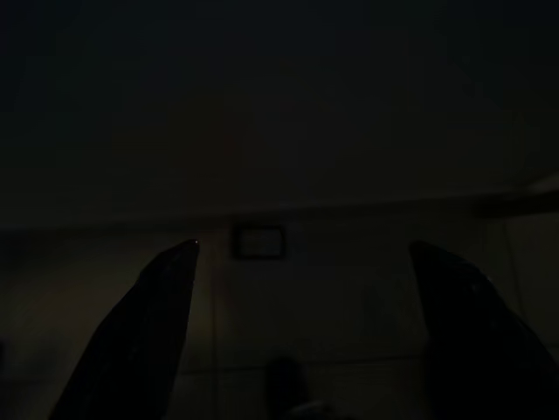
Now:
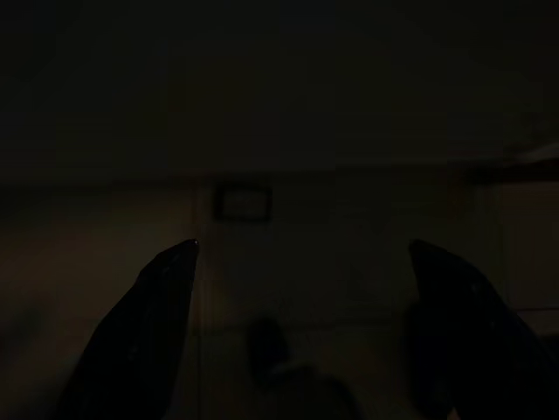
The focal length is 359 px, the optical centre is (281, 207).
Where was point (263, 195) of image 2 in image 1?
[278, 233]
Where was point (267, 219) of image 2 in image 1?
[283, 256]
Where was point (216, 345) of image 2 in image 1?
[234, 385]
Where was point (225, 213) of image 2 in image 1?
[242, 251]
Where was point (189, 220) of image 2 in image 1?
[207, 258]
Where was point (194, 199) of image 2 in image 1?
[212, 238]
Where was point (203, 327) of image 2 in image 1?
[221, 367]
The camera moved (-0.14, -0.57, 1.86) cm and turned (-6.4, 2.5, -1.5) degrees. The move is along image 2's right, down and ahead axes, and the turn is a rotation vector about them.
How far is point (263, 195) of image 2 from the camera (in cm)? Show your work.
Same point in image 1: (278, 233)
Lens distortion: small
With the camera's turn undone = (278, 233) rotated by (6.4, -2.5, 1.5) degrees = (262, 193)
Shift in y = 193 − 195 = -2 px, too small to triangulate
Estimated depth ≈ 66.2 cm
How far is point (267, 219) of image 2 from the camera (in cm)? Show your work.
Same point in image 1: (283, 256)
Lens distortion: small
With the camera's turn undone = (283, 256) rotated by (6.4, -2.5, 1.5) degrees = (267, 215)
Shift in y = 215 − 219 = -4 px, too small to triangulate
Estimated depth ≈ 65.9 cm
